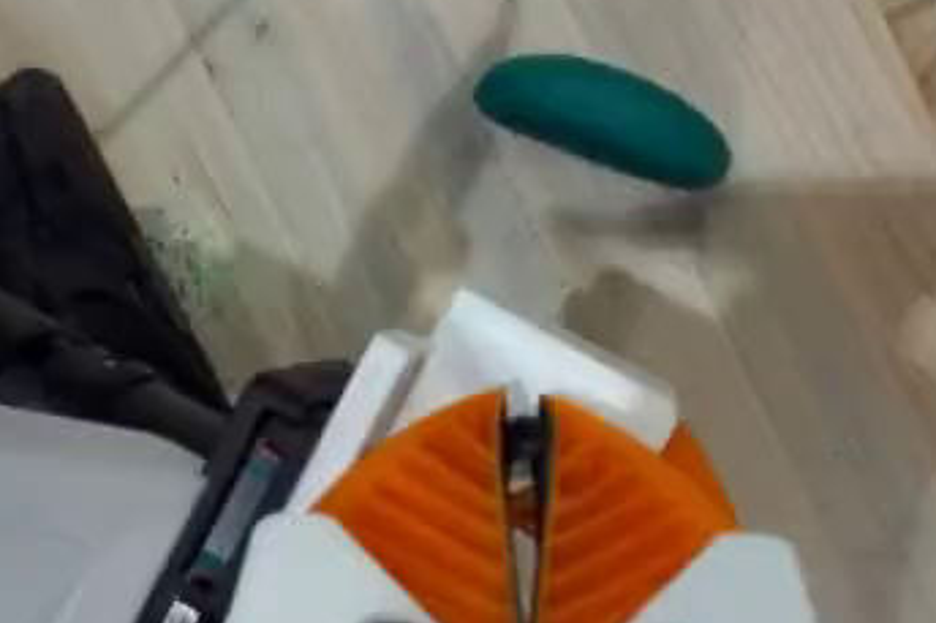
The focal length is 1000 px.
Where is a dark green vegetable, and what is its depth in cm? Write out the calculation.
Position in the image: (578, 104)
Edge pixels: (486, 75), (731, 157)
Span in pixels = √((731 - 486)² + (157 - 75)²) = 258 px
True span ≈ 8.8 cm
Distance = focal length · true span / span in pixels = 1000 · 8.8 / 258 = 34.1 cm
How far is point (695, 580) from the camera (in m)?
0.13
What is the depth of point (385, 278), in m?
0.39
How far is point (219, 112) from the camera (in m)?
0.40
